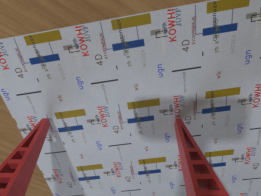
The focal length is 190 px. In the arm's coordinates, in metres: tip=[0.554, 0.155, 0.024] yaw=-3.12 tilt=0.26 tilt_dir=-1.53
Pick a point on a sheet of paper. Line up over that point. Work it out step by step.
Sheet of paper: pixel (138, 100)
Going straight down, the gripper lands at: (112, 118)
Gap right in the picture ≈ 0.020 m
Gap up in the picture ≈ 0.016 m
Picture right, in the arm's axes = (cos(yaw), sin(yaw)) = (cos(-3.12), sin(-3.12)) = (-1.000, -0.022)
Picture up, in the arm's axes = (-sin(yaw), cos(yaw)) = (0.022, -1.000)
Move = gap right × picture right + gap up × picture up = 0.020 × (-1.000, -0.022) + 0.016 × (0.022, -1.000) = (-0.020, -0.016) m
New position = tip + move = (0.554, 0.155) + (-0.020, -0.016) = (0.534, 0.139) m
Length of the move = √((-0.020)² + (-0.016)²) = 0.026 m
Lined up already (within 0.02 m)? 0.026 ≥ 0.02, so no
